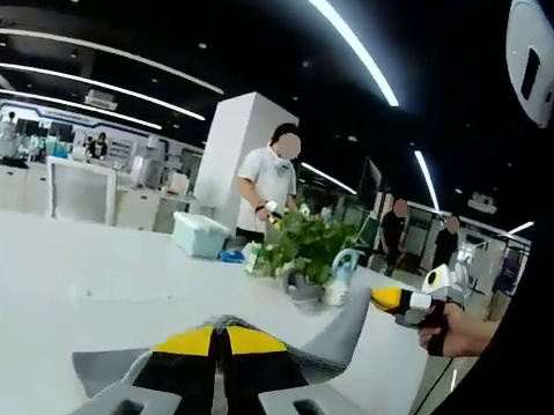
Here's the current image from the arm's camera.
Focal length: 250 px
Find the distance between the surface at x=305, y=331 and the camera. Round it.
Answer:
0.6 m
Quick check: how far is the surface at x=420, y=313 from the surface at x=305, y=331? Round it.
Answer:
0.4 m
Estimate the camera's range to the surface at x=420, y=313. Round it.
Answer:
0.3 m
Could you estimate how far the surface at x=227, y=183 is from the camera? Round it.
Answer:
3.4 m
